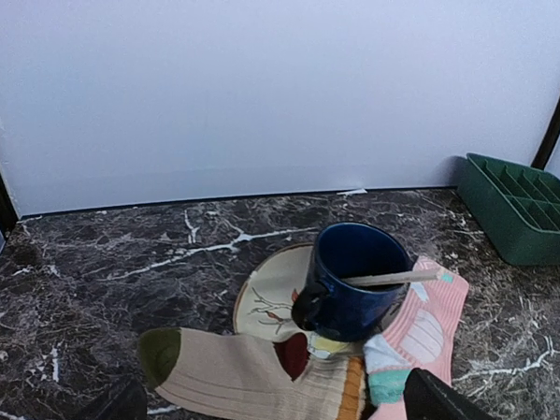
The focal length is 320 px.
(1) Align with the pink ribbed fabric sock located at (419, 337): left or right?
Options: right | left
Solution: right
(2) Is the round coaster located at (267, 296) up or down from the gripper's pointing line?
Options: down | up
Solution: down
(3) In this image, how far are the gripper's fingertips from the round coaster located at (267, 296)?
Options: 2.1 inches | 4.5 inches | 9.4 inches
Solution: 9.4 inches
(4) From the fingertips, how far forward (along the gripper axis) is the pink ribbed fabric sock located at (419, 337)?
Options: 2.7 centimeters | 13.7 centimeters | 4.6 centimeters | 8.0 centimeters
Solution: 13.7 centimeters
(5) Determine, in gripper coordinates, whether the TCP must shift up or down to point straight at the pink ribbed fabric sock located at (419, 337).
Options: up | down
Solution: down
